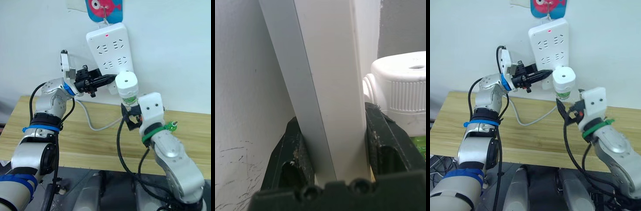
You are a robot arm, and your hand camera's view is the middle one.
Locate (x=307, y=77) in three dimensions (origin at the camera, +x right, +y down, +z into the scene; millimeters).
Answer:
(-5, -10, 63)

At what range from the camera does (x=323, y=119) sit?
6.9 cm

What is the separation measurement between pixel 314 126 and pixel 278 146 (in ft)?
0.054

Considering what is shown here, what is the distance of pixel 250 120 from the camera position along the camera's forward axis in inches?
4.17

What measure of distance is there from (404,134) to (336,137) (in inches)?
1.01

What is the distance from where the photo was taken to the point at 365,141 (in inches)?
2.80

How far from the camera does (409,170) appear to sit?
0.063 meters

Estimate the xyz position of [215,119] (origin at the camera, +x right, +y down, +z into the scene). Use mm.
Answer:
(-53, 7, 87)

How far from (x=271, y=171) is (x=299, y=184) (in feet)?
0.039

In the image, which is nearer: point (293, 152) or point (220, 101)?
point (293, 152)

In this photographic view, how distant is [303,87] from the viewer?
0.211ft

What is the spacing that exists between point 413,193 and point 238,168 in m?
0.094

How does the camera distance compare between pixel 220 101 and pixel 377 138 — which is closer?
pixel 377 138

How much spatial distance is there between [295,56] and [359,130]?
0.038 meters

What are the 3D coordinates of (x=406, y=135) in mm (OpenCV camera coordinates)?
(32, 11, 63)

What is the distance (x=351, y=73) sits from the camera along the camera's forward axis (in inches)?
2.36

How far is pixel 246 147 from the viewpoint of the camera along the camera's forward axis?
107 mm

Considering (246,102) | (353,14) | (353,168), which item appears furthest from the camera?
(246,102)

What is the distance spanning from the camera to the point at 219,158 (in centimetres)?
9.2

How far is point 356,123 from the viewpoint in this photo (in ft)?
0.224

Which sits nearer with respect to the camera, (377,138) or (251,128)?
(377,138)

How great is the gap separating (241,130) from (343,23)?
82 mm

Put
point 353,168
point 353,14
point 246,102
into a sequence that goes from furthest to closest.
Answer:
point 246,102 → point 353,168 → point 353,14
